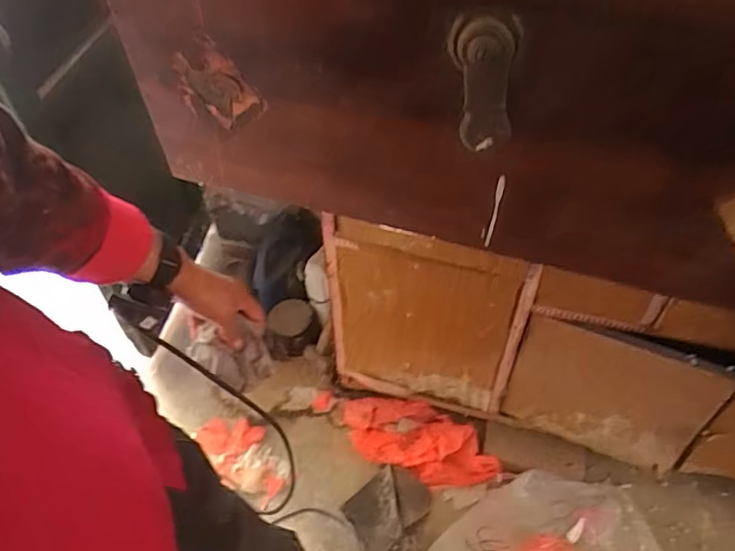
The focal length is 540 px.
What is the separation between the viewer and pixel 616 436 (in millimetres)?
1140

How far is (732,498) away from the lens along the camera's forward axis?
1.229 metres

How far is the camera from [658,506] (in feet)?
4.015

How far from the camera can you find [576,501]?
122.0 cm

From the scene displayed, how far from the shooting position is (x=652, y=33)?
0.488m

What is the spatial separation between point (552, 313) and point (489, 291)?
12.8cm

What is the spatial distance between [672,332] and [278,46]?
0.800 m

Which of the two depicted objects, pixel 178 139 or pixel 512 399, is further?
pixel 512 399

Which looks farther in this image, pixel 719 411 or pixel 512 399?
pixel 512 399

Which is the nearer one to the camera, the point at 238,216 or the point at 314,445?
the point at 314,445

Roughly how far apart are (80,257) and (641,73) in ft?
1.748

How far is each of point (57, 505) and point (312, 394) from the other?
4.037ft

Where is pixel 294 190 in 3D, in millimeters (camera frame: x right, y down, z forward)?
(-105, -121, 773)

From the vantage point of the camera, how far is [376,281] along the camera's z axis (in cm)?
107.3

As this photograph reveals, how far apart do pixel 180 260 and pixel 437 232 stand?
356 millimetres

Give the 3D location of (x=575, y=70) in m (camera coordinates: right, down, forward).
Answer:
(0.205, -0.202, 0.533)

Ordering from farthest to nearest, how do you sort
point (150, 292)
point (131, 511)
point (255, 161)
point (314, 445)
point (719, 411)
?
point (314, 445)
point (719, 411)
point (255, 161)
point (150, 292)
point (131, 511)

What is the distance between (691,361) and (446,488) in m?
0.593

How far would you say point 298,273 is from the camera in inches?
57.83

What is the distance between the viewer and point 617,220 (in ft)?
2.126

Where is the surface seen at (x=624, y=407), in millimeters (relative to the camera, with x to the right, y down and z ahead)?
(517, 266, 1092)

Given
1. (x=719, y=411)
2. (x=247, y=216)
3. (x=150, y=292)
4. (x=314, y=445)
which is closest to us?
(x=150, y=292)

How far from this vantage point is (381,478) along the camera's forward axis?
126.1 centimetres
